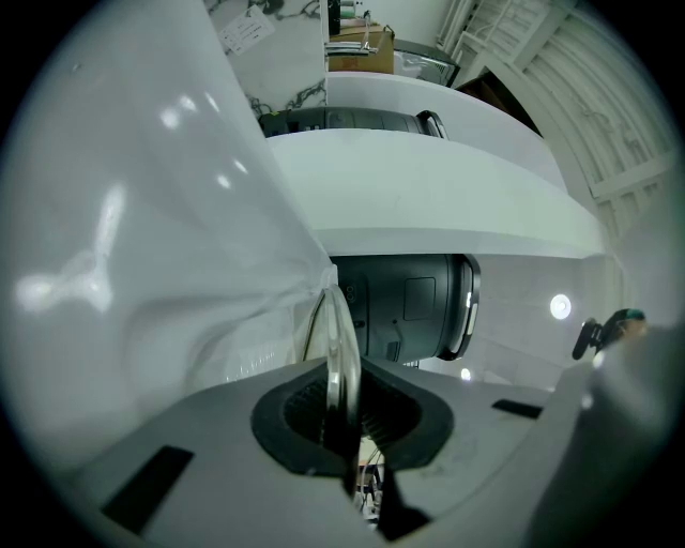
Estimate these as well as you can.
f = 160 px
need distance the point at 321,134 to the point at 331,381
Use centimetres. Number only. 37
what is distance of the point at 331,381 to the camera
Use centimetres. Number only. 8
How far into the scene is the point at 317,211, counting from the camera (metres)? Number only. 0.24
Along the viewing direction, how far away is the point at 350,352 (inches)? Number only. 4
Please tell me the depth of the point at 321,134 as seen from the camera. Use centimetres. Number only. 25
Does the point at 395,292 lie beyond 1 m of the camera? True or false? False.
